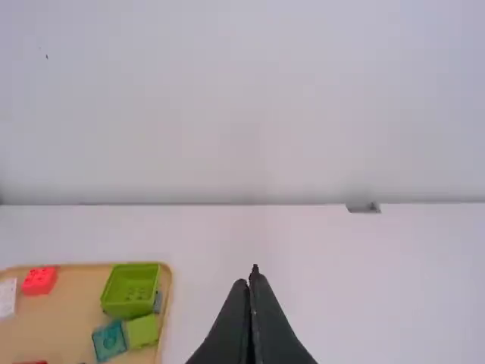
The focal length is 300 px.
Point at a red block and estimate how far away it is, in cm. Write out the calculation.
Position in the image: (39, 280)
Opposite edges: (38, 268), (40, 295)
Apparent span = √((40 − 38)² + (295 − 268)²) = 27 px
Real span ≈ 3.9 cm
Distance from the camera = focal length × real span / apparent span = 300 × 3.9 / 27 = 43.3 cm
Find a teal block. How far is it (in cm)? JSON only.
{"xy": [110, 340], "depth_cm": 34.4}
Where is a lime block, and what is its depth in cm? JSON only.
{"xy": [142, 331], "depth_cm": 34.7}
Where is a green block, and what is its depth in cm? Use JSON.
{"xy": [132, 290], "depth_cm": 38.9}
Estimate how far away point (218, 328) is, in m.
0.063
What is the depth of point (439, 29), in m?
0.472
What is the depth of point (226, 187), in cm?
61.9
